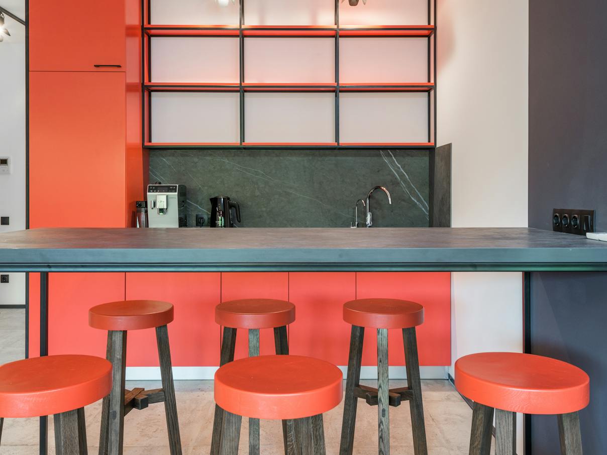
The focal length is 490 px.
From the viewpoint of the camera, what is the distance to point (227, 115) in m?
3.70

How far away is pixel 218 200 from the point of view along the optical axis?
139 inches

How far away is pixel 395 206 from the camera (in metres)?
3.78

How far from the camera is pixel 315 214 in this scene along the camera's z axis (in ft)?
12.4

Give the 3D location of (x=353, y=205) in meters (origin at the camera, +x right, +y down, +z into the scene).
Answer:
(0.39, -0.18, 3.78)

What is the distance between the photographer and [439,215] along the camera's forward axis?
11.5 ft

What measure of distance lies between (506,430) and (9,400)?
123 centimetres

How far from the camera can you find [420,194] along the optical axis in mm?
3791

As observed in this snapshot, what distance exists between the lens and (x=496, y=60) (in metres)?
2.46

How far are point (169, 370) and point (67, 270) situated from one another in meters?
1.00

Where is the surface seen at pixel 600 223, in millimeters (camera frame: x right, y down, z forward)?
(972, -16, 1626)

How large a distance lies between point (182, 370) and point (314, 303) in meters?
1.02

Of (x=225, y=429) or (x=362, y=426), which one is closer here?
(x=225, y=429)

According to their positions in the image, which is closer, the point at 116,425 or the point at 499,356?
the point at 499,356

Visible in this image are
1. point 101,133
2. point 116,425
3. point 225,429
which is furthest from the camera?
point 101,133

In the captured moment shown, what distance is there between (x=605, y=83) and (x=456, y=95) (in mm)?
1574

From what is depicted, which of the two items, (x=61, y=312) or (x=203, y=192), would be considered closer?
(x=61, y=312)

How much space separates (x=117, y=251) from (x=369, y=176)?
108 inches

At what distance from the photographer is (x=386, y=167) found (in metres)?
3.79

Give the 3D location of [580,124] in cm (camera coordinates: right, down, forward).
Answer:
(98, -37, 173)

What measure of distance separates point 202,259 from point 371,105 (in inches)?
108

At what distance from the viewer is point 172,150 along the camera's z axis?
3732 mm

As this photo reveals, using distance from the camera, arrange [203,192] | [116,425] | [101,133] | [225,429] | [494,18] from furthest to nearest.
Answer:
1. [203,192]
2. [101,133]
3. [494,18]
4. [116,425]
5. [225,429]
